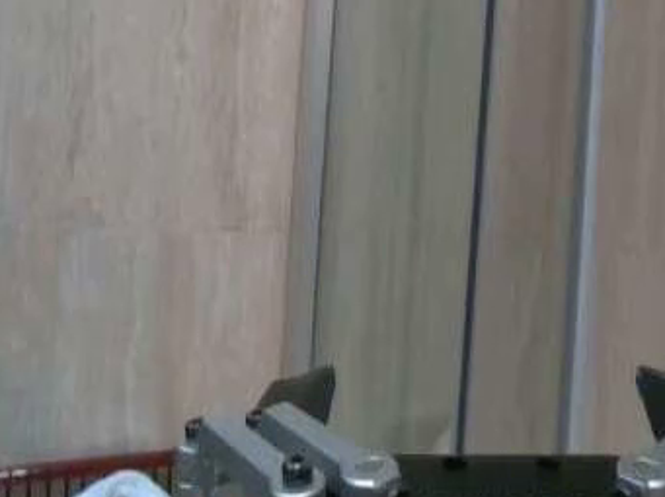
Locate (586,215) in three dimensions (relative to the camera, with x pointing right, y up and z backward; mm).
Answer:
(187, 17, -442)

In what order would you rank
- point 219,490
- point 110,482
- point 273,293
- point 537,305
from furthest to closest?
point 537,305 > point 273,293 > point 110,482 > point 219,490

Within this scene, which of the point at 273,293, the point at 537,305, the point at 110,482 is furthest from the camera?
the point at 537,305

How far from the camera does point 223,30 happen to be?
80.0cm

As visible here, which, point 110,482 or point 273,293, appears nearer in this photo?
point 110,482

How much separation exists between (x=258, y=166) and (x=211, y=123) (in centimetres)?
6.9

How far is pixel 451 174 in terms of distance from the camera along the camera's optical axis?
0.917 m

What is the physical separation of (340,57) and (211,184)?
19.7cm

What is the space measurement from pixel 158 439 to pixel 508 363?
511 mm

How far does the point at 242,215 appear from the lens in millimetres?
832

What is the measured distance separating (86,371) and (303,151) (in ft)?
1.014

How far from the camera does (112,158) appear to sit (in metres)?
0.778

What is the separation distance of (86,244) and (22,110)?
12.6 centimetres

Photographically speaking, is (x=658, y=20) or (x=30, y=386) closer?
(x=30, y=386)

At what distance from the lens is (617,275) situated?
3.444 feet

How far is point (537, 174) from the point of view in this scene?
3.234 feet

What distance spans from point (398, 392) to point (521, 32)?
17.85 inches

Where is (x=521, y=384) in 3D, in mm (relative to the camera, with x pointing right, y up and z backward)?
(311, -168, -1013)

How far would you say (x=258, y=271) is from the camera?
2.775 ft

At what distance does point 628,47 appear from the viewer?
1026mm

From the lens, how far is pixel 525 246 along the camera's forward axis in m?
0.991

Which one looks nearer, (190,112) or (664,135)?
(190,112)

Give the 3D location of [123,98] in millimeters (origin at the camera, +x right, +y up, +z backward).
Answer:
(-230, 131, -774)
